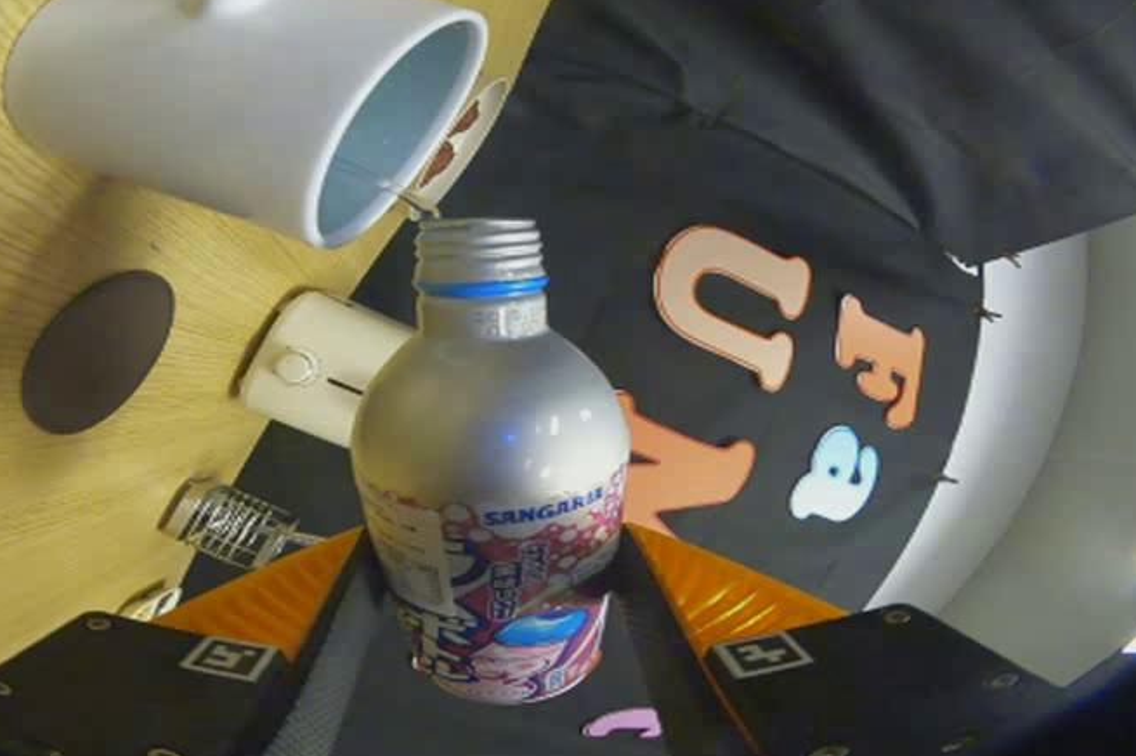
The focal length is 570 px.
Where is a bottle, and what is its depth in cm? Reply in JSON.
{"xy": [493, 425], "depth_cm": 10.4}
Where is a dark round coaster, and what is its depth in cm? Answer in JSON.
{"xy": [92, 356], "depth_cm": 19.7}
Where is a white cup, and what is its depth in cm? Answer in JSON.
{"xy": [238, 78], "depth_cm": 8.4}
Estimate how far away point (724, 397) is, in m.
0.833
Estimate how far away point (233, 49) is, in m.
0.081
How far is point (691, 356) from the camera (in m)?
0.836
